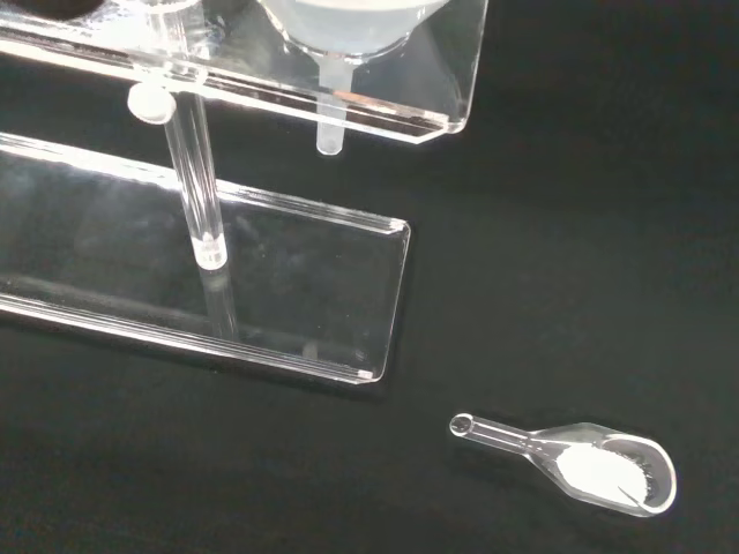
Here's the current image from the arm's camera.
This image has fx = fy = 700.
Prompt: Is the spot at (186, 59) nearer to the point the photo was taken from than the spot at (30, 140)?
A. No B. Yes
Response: B

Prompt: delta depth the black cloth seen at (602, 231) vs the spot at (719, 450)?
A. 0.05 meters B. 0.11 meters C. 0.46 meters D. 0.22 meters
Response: A

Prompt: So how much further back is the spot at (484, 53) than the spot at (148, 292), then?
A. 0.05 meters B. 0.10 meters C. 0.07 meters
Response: B

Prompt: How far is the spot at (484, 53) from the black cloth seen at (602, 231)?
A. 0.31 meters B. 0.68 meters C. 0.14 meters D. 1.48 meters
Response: C

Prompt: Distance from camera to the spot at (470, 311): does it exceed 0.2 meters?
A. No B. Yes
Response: B

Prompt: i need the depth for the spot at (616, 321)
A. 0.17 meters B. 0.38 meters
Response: B

